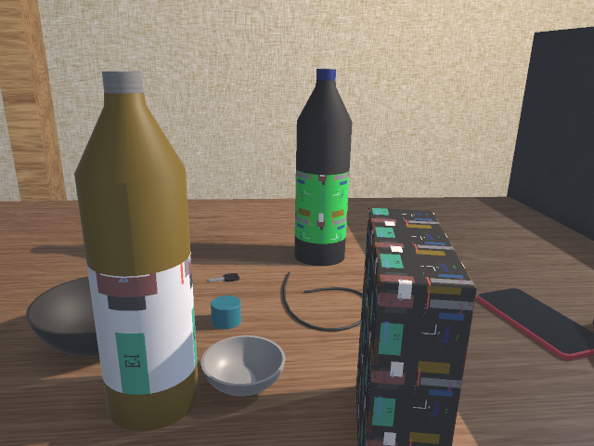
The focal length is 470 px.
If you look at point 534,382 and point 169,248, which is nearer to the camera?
point 169,248

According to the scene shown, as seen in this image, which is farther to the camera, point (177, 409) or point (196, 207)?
point (196, 207)

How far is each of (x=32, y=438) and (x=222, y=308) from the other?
0.236 metres

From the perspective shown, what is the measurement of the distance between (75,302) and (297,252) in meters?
0.351

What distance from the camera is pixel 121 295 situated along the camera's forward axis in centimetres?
38.3

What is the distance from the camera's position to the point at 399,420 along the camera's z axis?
0.315 metres

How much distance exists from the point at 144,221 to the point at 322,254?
440 mm

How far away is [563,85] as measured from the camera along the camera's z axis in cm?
100.0

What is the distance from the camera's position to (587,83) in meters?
0.929

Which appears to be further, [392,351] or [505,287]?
[505,287]

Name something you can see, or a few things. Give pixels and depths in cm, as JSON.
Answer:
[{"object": "bottle", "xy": [322, 175], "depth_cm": 73.0}, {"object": "cylinder", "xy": [225, 312], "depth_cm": 58.4}, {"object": "bowl", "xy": [243, 364], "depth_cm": 51.6}]

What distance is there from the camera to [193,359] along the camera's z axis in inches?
17.58

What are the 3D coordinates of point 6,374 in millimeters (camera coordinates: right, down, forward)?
(-309, 162, 499)

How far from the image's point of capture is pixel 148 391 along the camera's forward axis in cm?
41.5

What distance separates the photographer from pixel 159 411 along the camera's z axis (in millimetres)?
425

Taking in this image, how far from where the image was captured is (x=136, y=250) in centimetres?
37.2

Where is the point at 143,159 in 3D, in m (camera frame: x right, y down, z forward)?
(-0.118, -0.049, 0.361)

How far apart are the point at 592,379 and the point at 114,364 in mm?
493
